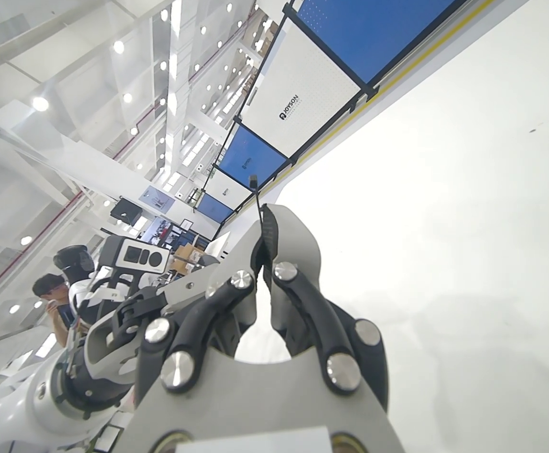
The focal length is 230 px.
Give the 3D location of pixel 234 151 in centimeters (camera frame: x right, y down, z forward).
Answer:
(-66.4, -127.4, 361.6)

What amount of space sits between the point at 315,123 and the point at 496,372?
2922mm

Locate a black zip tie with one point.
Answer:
(256, 196)

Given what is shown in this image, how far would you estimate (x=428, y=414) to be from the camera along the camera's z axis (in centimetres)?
13.9

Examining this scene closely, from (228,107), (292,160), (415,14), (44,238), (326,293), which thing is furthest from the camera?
(228,107)

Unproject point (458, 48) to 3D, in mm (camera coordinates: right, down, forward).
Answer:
(1179, -1142, 1395)

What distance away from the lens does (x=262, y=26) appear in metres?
7.049

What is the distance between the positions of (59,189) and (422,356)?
7.814m

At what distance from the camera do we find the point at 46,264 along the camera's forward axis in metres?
5.651

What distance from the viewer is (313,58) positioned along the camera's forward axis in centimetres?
209.6

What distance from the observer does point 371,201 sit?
11.93 inches

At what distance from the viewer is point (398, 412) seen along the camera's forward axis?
15.2 cm

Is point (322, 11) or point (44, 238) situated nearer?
point (322, 11)

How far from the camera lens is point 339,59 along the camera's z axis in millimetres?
2036

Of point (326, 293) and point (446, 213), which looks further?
point (326, 293)

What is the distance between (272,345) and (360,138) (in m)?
0.412

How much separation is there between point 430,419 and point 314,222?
0.302 m

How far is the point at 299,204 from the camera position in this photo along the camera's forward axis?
20.63 inches
